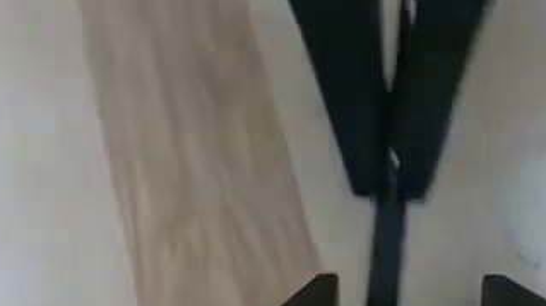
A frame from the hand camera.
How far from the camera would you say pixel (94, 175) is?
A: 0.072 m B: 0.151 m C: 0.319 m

B: 0.151 m

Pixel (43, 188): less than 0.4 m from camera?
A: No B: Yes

B: Yes

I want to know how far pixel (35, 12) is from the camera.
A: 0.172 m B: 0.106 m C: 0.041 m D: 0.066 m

A: 0.172 m

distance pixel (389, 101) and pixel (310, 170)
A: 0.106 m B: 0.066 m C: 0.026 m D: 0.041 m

D: 0.041 m

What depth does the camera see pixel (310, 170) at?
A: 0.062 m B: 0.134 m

B: 0.134 m

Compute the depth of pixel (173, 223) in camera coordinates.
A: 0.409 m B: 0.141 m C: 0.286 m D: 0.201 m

B: 0.141 m

